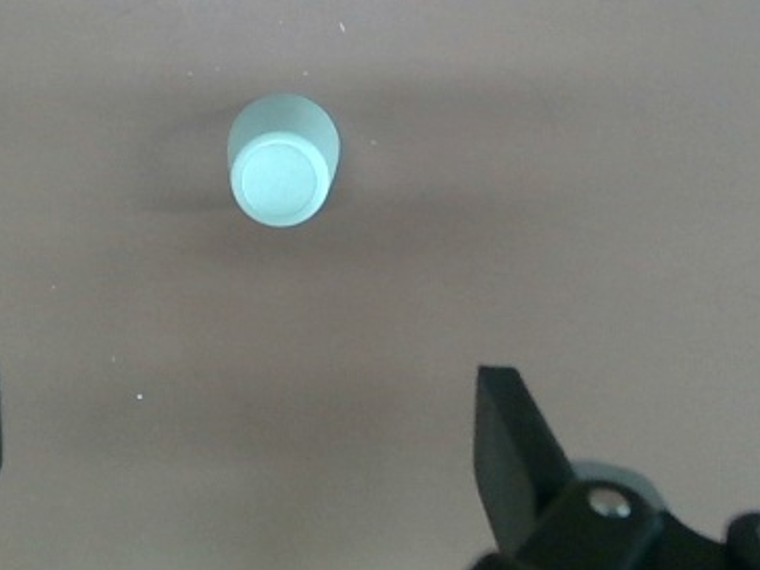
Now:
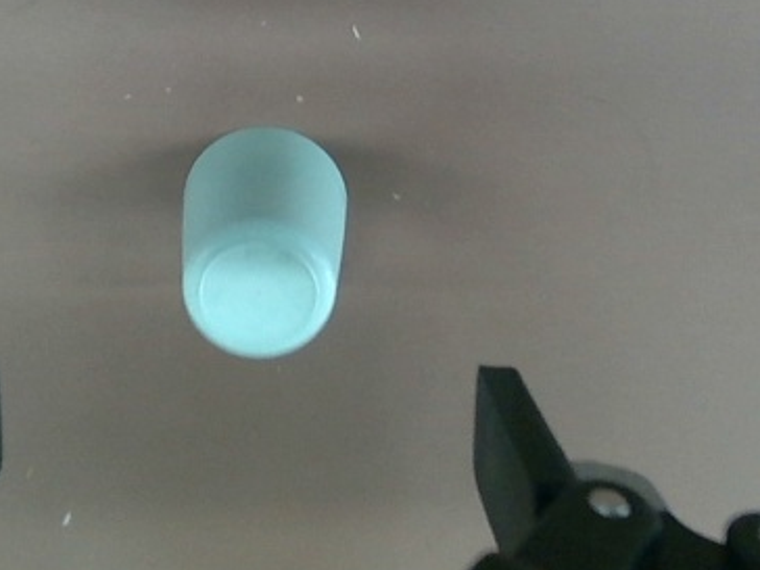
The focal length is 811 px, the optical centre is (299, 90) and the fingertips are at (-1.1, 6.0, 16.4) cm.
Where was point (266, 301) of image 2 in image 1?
[284, 185]
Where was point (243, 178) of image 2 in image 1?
[270, 112]
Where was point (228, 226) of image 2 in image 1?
[261, 136]
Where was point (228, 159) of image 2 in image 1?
[260, 106]
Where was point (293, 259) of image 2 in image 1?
[302, 156]
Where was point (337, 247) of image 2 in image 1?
[332, 162]
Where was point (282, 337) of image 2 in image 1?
[294, 209]
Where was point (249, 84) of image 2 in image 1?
[272, 63]
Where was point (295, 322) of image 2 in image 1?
[303, 200]
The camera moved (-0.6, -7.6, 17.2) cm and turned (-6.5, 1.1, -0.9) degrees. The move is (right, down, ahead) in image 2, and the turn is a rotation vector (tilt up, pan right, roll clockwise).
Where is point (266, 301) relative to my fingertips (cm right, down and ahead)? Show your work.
In image 1: (284, 185)
Lens distortion: small
With the camera's turn undone = (284, 185) rotated by (6.5, -1.1, 0.9) degrees = (268, 92)
Shift in y = 92 - 301 = -209 px
Pixels from centre = 92 - 90 = 2 px
Depth = (focal length × move down - pixels from centre × move ahead) / shift = (811 × (-7.6) - 2 × 17.2) / (-209) = (-6163.6 - 34.4) / (-209) = -6198 / (-209) = 29.7 cm
Right of the camera = (x - centre x) × depth / focal length = (266 - 299) × 29.7 / 811 = -1.2 cm
Down from the camera = (y - centre y) × depth / focal length = (301 - 90) × 29.7 / 811 = 7.7 cm
Offset = (right, down, depth) - fingertips = (-1.2, 7.7, 29.7) - (-1.1, 6.0, 16.4) = (-0.1, 1.7, 13.3) cm
Between the fingers? no
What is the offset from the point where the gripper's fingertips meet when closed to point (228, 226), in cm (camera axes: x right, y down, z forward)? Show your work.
In image 1: (261, 136)
Lens distortion: small
With the camera's turn undone = (261, 136) rotated by (6.5, -1.1, 0.9) degrees = (245, 43)
Shift in y = 43 - 226 = -183 px
Pixels from centre = 43 - 90 = -47 px
Depth = (focal length × move down - pixels from centre × move ahead) / shift = (811 × (-7.6) - (-47) × 17.2) / (-183) = (-6163.6 - (-808.4)) / (-183) = -5355.2 / (-183) = 29.3 cm
Right of the camera = (x - centre x) × depth / focal length = (228 - 299) × 29.3 / 811 = -2.6 cm
Down from the camera = (y - centre y) × depth / focal length = (226 - 90) × 29.3 / 811 = 4.9 cm
Offset = (right, down, depth) - fingertips = (-2.6, 4.9, 29.3) - (-1.1, 6.0, 16.4) = (-1.5, -1.1, 12.9) cm
Between the fingers? no
